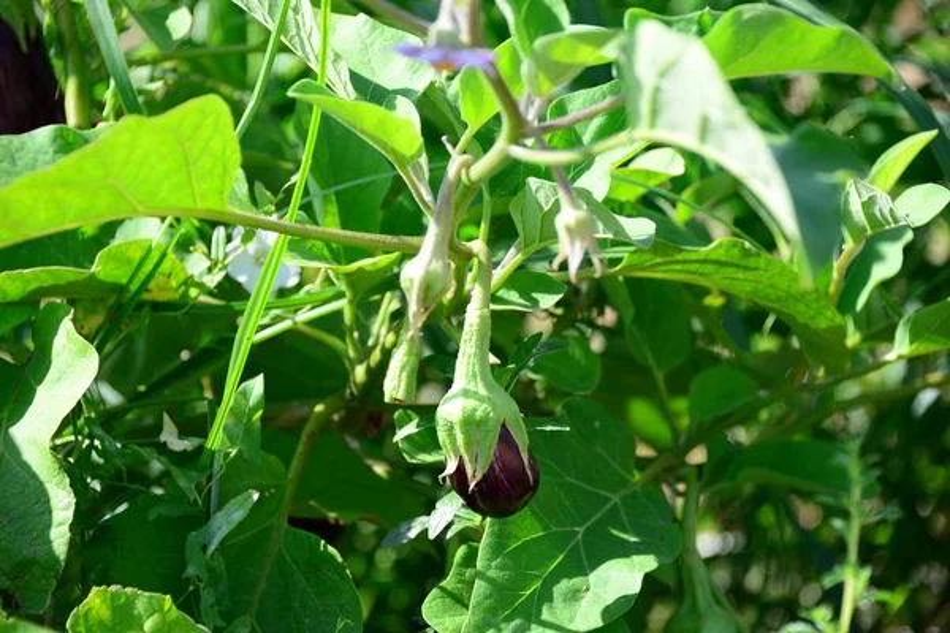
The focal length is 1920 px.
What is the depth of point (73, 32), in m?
1.118
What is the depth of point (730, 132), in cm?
62.1
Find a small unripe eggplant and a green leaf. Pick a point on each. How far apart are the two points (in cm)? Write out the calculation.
Small unripe eggplant: pixel (483, 416), depth ≈ 80.4 cm
Green leaf: pixel (700, 116), depth ≈ 63.3 cm
Difference in the image plane ≈ 12.9 cm
Depth difference = 80.4 - 63.3 = 17.1 cm
Straight-line distance = sqrt(difference in the image plane^2 + depth difference^2) = sqrt(12.9^2 + 17.1^2) = 21.4 cm
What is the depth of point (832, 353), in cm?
105.6
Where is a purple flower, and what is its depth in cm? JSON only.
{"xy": [447, 56], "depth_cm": 68.7}
